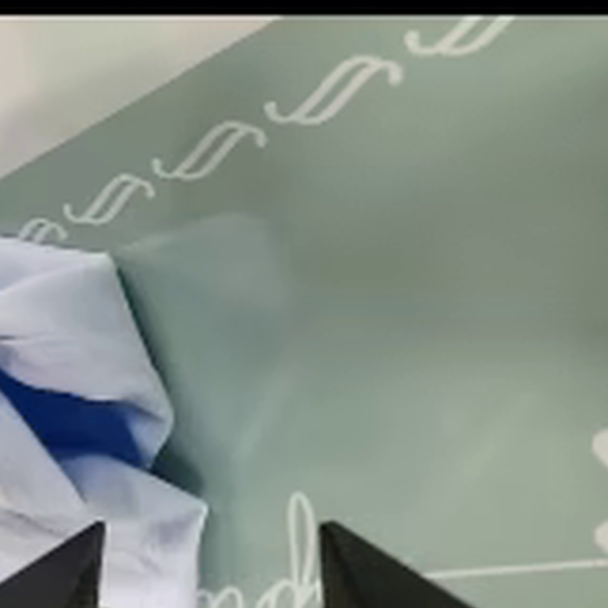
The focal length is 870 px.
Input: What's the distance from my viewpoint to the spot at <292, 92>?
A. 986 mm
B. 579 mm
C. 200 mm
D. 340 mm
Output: C.
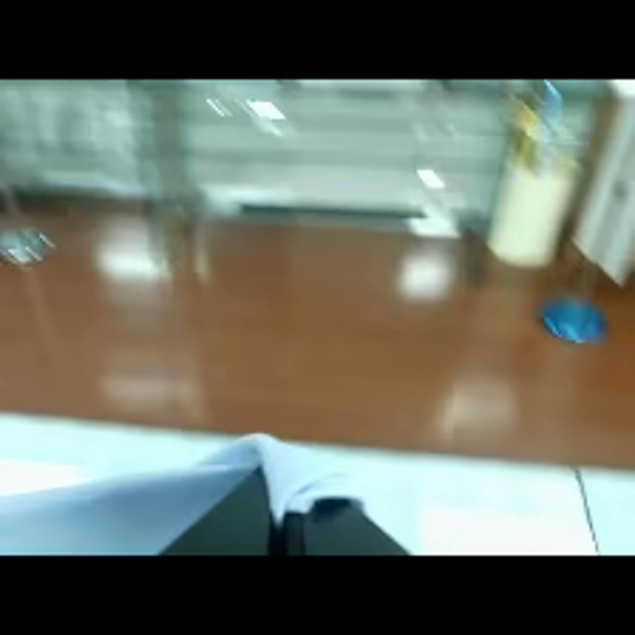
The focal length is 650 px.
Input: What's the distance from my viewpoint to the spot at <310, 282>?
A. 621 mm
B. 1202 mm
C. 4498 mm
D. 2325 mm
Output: B.
